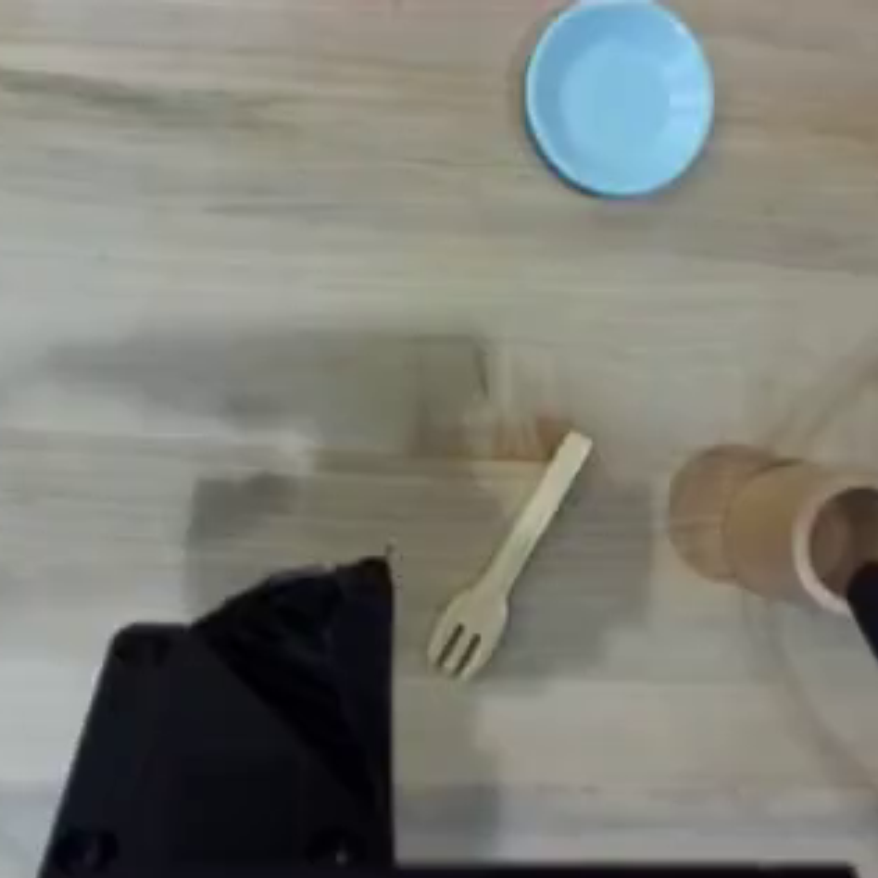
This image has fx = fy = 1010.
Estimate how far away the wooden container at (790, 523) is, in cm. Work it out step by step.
Real size ≈ 5.7 cm
Edges: (772, 595), (807, 461)
Size in the image = √((807 - 772)² + (595 - 461)²) = 138 px
Distance = focal length × real size / size in the image = 1010 × 5.7 / 138 = 41.7 cm
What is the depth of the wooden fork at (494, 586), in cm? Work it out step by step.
Real size ≈ 11.6 cm
Edges: (442, 674), (584, 438)
Size in the image = √((584 - 442)² + (674 - 438)²) = 275 px
Distance = focal length × real size / size in the image = 1010 × 11.6 / 275 = 42.6 cm
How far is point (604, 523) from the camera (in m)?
0.434
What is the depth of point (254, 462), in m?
0.412
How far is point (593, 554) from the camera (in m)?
0.434
